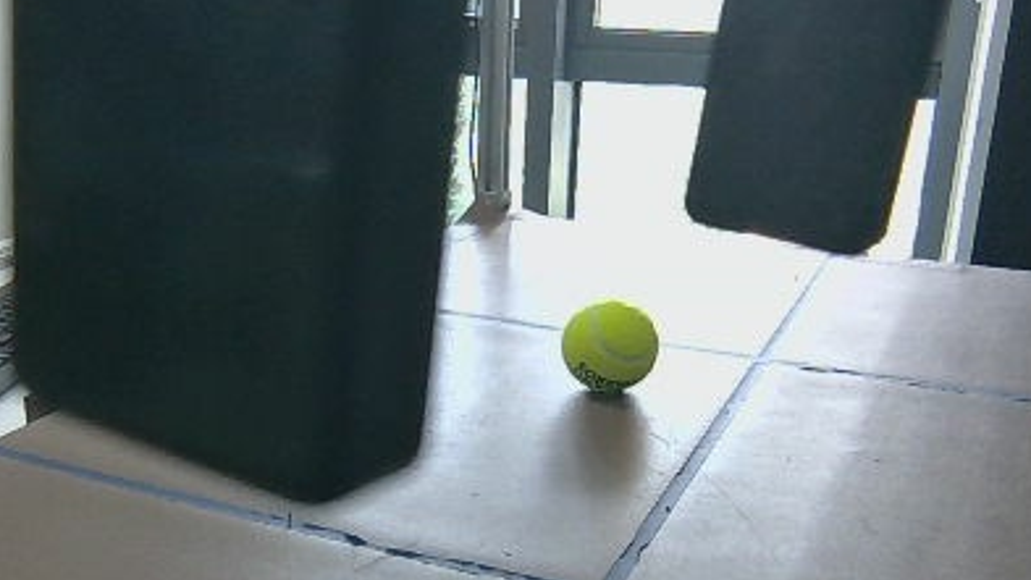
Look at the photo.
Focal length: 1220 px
Do you know how wide the ball is?
(A) 63 mm (B) 39 mm
=> (A)
